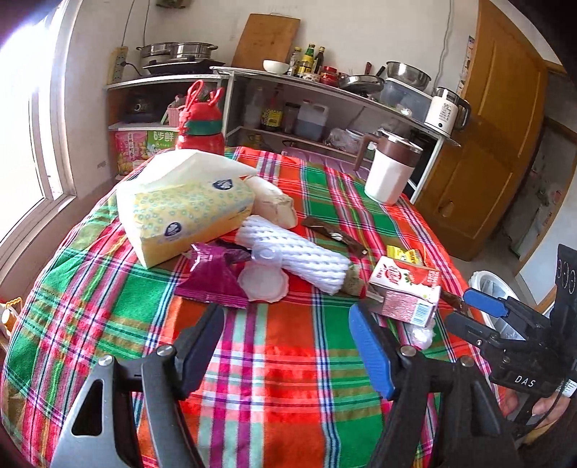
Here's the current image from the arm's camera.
### depth of the red bottle located at (200, 126)
251 mm

### depth of the plaid tablecloth located at (288, 377)
145 mm

### depth of the pink milk carton located at (407, 292)
175 mm

### depth of the tissue pack located at (184, 208)
183 mm

### depth of the purple wrapper located at (216, 281)
170 mm

### depth of the surface at (230, 416)
113 mm

### Order the surface at (464, 258) and the surface at (281, 373) by distance to the camera: which is closest?
the surface at (281, 373)

